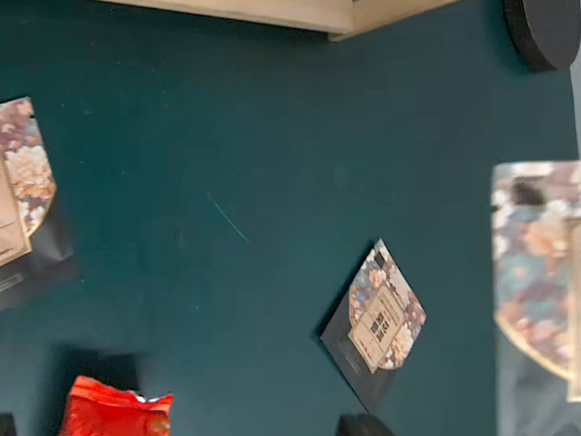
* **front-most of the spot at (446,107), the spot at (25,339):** spot at (25,339)
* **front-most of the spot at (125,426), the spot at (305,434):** spot at (125,426)
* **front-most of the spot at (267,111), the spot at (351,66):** spot at (267,111)
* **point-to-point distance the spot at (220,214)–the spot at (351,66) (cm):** 15.8
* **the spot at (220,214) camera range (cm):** 32.3
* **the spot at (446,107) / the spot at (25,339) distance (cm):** 37.9
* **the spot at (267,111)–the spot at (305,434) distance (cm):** 19.5
